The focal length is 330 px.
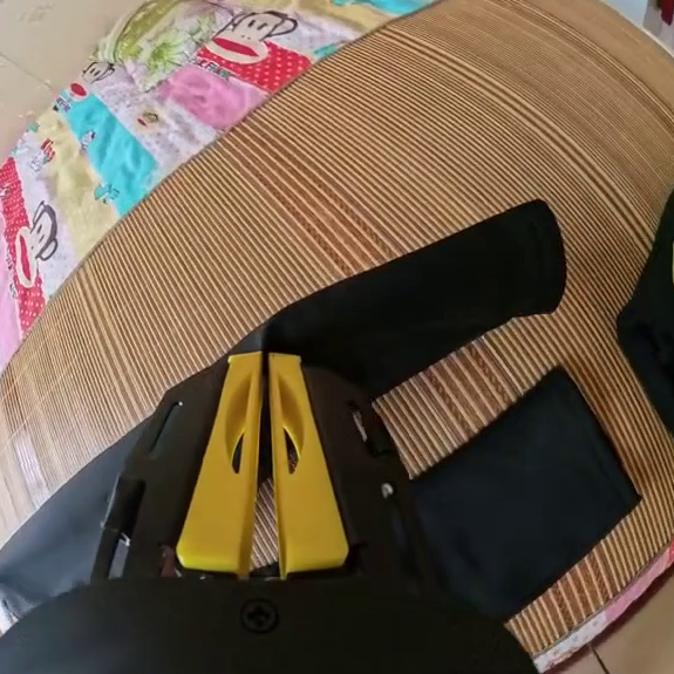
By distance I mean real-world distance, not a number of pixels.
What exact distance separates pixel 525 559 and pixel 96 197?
921mm

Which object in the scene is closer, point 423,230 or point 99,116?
point 423,230

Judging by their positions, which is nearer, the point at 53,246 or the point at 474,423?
the point at 474,423

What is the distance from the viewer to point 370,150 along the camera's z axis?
0.434 meters

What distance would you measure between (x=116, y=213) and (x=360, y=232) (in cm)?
45.9

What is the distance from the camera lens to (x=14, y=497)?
426 mm

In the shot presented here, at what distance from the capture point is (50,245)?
530mm

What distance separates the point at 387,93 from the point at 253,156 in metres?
0.241

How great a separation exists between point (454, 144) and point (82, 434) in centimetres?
73.6

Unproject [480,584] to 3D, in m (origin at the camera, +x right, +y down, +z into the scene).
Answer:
(0.174, 0.261, 0.286)

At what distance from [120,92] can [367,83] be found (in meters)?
0.665

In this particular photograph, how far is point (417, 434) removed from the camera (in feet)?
1.145

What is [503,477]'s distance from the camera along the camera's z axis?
31.1 centimetres

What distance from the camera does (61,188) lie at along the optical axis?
56.6cm

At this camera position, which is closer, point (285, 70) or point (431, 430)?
point (431, 430)

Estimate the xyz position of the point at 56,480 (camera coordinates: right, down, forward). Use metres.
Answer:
(-0.505, 0.262, 0.416)

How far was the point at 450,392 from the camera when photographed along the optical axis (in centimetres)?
35.4

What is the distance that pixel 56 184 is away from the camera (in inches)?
22.61

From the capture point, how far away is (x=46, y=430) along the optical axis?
0.440 metres

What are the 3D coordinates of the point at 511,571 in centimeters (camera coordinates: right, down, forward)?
(21.0, 24.6, 28.4)

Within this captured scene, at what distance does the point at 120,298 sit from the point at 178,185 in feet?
0.714
